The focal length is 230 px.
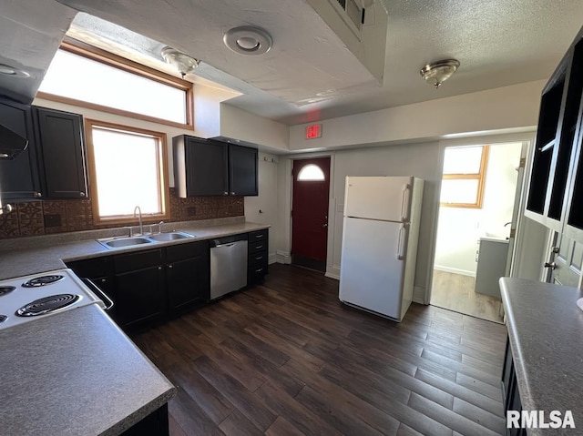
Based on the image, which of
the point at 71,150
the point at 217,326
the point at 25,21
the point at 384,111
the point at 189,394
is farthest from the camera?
the point at 384,111

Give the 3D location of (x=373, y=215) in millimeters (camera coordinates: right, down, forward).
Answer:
(963, -32, 2699)

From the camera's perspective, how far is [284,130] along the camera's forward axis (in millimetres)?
3811

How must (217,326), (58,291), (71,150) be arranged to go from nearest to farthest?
(58,291), (71,150), (217,326)

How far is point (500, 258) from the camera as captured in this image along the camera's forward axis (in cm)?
324

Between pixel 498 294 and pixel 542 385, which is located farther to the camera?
pixel 498 294

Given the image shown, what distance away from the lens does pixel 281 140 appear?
3766 millimetres

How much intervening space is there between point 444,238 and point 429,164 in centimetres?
208

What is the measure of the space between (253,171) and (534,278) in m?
3.70

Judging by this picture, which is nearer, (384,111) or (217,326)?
(217,326)

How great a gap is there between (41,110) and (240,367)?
2657mm

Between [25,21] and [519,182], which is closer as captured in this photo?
[25,21]

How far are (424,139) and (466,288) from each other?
2455 millimetres

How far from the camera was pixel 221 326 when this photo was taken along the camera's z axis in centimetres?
249

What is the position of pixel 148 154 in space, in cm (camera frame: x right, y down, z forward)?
(-182, -81, 290)

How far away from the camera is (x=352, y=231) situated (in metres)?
2.88

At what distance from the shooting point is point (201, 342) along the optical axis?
7.27 feet

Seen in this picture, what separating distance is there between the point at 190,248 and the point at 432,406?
2600mm

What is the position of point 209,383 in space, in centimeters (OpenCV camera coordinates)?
(-64, 129, 177)

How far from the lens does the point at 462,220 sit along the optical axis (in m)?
4.16

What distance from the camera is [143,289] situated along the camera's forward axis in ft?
7.59

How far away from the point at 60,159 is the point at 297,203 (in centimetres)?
320

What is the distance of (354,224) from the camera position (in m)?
2.86
